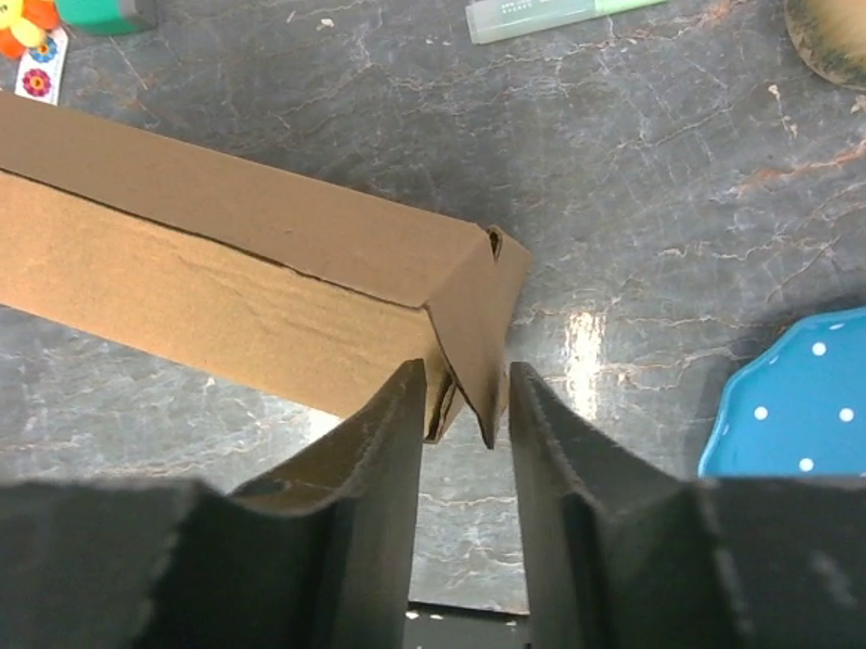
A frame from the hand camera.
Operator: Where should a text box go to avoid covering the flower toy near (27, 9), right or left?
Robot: Right
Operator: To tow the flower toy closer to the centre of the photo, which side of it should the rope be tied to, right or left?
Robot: Right
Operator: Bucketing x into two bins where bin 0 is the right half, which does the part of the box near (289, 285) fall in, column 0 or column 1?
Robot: Column 1
